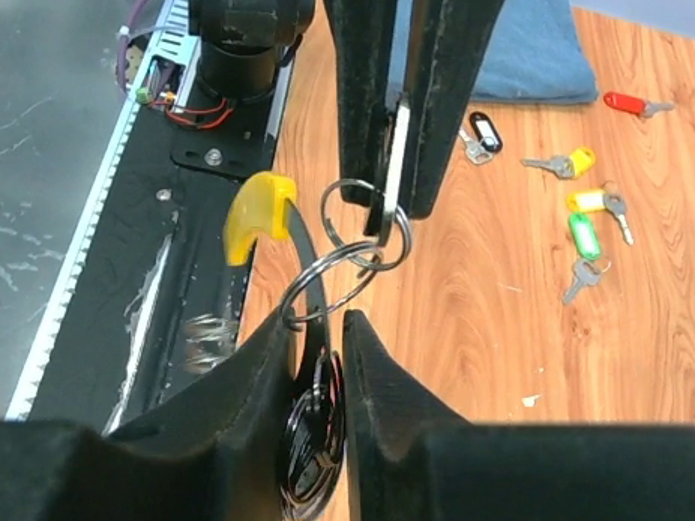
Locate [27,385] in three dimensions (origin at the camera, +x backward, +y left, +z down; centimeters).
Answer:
(-37.5, 20.6, 8.0)

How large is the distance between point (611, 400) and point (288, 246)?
283 mm

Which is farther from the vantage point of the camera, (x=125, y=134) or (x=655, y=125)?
(x=655, y=125)

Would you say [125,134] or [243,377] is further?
[125,134]

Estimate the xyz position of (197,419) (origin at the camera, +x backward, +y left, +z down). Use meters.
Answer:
(-0.080, 0.020, 0.022)

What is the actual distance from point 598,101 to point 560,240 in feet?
0.636

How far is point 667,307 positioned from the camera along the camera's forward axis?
1.700 feet

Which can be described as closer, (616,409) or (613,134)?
(616,409)

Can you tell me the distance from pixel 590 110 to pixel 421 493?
64.9cm

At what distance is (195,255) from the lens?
440 millimetres

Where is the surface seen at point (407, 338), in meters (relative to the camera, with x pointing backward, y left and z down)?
(-0.450, -0.046, 0.060)

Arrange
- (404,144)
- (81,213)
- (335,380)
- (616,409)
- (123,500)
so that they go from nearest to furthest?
1. (123,500)
2. (404,144)
3. (335,380)
4. (81,213)
5. (616,409)

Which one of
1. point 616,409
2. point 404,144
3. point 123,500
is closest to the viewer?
point 123,500

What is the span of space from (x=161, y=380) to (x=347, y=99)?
0.349 m

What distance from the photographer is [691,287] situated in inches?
21.02

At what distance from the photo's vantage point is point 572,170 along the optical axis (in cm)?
56.1

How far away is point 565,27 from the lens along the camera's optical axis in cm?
62.1

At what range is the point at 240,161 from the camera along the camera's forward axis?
18.88 inches

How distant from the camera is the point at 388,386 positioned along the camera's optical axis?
0.309 feet

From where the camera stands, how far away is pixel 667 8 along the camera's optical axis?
0.734 metres

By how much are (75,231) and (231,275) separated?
11.8cm

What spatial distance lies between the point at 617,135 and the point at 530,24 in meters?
0.149

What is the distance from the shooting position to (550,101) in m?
0.588
